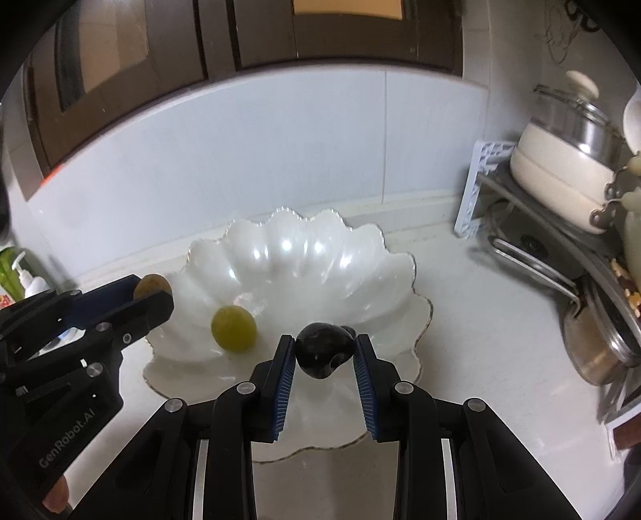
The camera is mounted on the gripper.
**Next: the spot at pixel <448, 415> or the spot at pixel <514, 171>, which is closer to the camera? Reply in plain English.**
In the comparison between the spot at pixel <448, 415> and the spot at pixel <514, 171>, the closer to the camera is the spot at pixel <448, 415>.

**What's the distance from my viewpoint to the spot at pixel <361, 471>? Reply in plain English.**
The camera is separated from the spot at pixel <361, 471> by 6.5 inches.

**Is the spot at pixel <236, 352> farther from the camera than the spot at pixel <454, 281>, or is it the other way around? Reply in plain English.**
Of the two, the spot at pixel <236, 352> and the spot at pixel <454, 281>, the farther is the spot at pixel <454, 281>.

